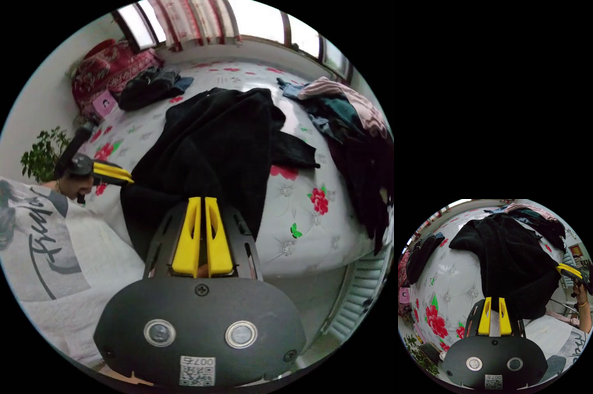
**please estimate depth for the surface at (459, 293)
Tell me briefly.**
The surface at (459, 293) is at a depth of 21.1 cm.

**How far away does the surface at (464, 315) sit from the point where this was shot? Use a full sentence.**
In camera coordinates, the surface at (464, 315) has a depth of 21.5 cm.

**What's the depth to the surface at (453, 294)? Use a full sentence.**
The photo places the surface at (453, 294) at a depth of 20.8 cm.

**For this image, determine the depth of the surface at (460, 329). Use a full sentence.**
Seen from the camera, the surface at (460, 329) lies at a depth of 21.3 cm.

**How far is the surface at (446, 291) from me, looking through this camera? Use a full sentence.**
The camera is separated from the surface at (446, 291) by 20.4 cm.

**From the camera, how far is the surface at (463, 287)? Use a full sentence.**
In camera coordinates, the surface at (463, 287) has a depth of 21.2 cm.

